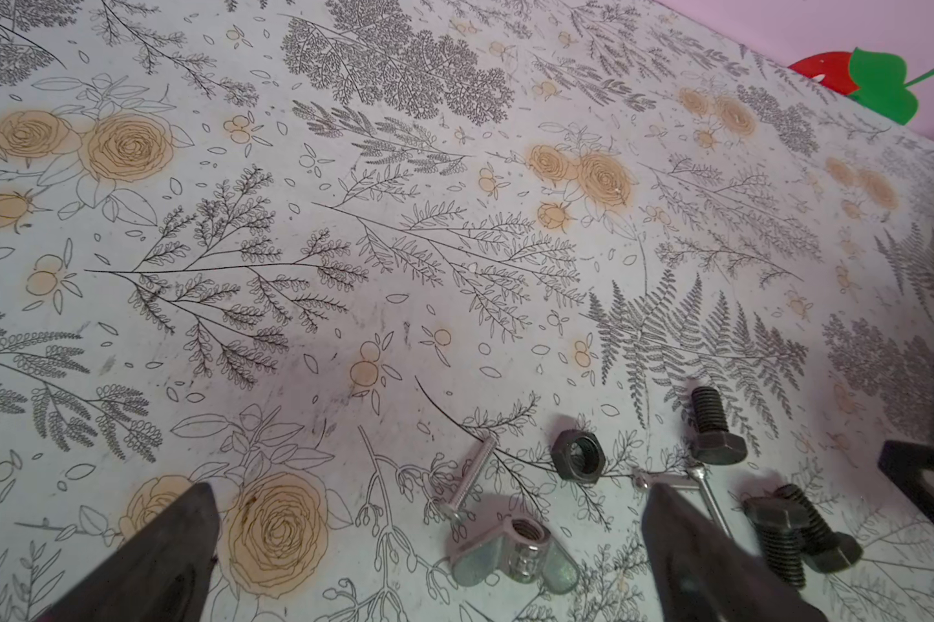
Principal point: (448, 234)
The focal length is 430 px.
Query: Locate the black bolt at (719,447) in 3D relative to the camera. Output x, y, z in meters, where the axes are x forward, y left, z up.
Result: (0.207, -0.135, -0.087)
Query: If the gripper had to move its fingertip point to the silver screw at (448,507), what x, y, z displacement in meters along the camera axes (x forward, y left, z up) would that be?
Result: (0.087, -0.005, -0.049)
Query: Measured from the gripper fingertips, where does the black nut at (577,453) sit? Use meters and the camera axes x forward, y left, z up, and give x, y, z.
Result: (0.113, -0.067, -0.040)
